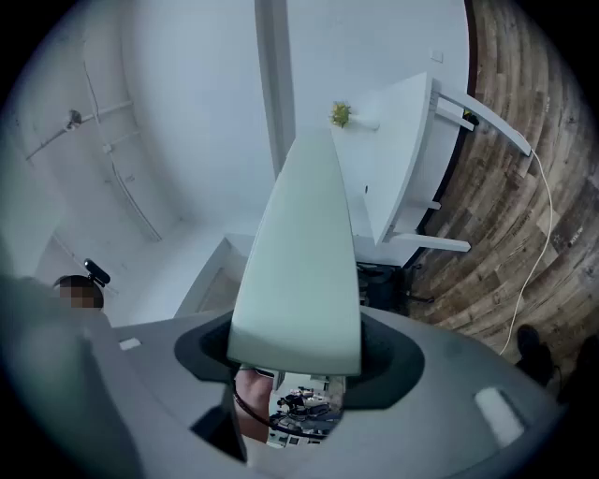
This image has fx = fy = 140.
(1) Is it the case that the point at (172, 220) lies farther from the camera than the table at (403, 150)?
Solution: yes
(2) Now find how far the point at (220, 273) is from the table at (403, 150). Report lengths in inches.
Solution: approximately 138.6 inches
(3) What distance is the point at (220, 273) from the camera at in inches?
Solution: approximately 114.9 inches
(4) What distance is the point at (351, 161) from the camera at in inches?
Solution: approximately 39.0 inches
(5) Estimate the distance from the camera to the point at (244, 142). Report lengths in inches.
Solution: approximately 35.5 inches
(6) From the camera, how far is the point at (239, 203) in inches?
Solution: approximately 53.3 inches
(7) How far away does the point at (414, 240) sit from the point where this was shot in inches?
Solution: approximately 27.5 inches
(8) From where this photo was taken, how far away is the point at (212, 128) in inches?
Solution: approximately 33.2 inches
